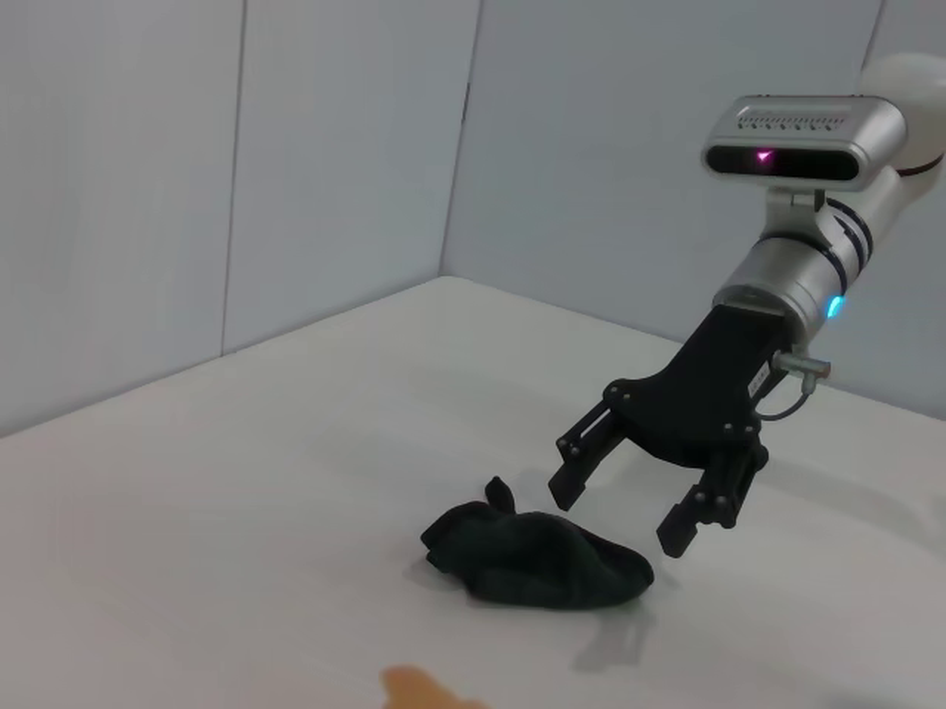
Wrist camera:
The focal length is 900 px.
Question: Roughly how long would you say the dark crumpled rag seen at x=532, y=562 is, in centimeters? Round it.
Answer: Roughly 11 cm.

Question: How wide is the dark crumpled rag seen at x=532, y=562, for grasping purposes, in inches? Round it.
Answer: roughly 2 in

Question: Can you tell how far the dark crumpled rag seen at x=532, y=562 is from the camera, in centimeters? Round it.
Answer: It's about 50 cm away.

